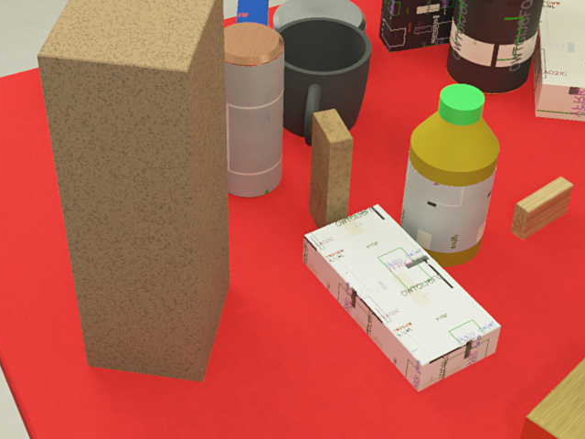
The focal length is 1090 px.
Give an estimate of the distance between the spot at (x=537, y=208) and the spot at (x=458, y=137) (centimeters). 11.2
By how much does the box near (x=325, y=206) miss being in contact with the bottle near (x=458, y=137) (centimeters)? 4.1
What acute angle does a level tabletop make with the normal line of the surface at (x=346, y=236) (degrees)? 90
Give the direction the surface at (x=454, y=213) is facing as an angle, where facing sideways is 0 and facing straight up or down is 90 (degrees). 0
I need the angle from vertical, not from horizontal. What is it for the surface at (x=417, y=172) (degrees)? 0
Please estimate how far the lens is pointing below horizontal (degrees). 43
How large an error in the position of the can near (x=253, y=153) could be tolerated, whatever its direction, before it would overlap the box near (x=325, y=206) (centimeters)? 3.4
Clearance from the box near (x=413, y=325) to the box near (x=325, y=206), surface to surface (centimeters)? 0.5
